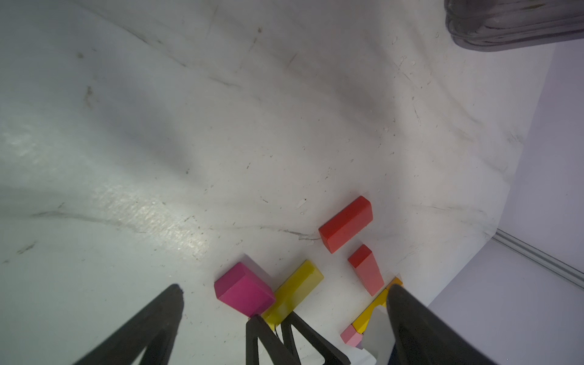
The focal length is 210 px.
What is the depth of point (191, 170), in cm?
12.8
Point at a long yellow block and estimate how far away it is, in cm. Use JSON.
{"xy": [362, 318], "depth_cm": 38.3}
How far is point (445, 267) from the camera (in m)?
0.56
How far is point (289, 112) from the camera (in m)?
0.14
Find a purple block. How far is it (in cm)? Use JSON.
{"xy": [242, 290], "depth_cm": 17.5}
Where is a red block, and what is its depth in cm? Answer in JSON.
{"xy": [339, 230], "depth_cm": 20.7}
